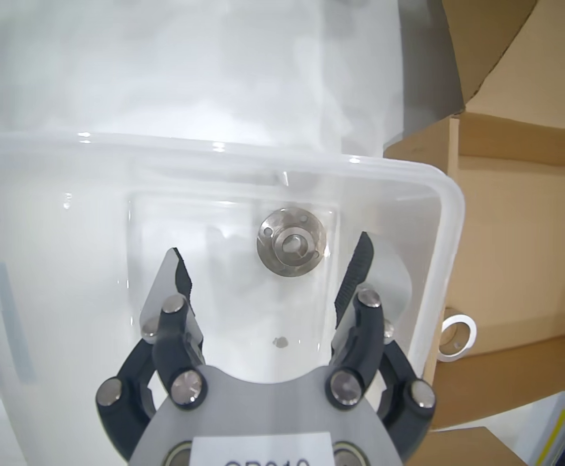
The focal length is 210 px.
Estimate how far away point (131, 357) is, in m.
0.07
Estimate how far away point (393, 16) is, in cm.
16.0
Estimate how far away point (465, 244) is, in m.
0.20
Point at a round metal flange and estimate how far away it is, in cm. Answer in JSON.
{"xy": [291, 237], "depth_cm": 18.4}
